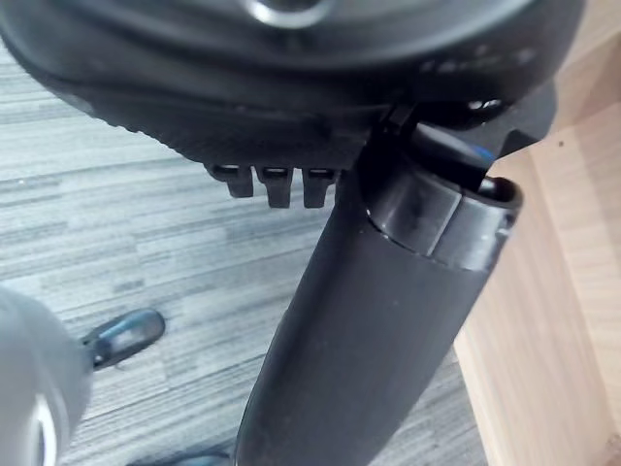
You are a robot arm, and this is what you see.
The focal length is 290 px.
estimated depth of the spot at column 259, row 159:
3.5 inches
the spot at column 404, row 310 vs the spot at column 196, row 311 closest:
the spot at column 404, row 310
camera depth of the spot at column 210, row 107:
2.0 inches
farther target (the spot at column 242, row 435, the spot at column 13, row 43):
the spot at column 242, row 435
